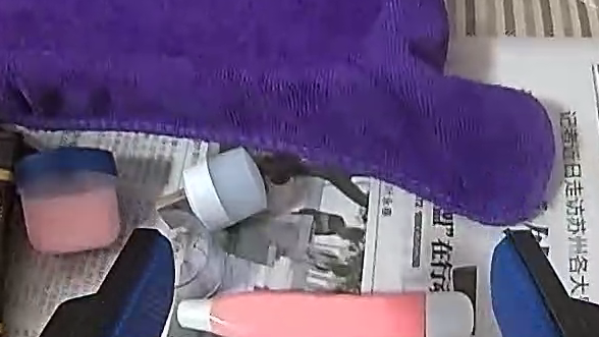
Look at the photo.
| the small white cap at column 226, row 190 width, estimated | 1.0in |
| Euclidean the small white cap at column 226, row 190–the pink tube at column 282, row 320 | 1.7in |
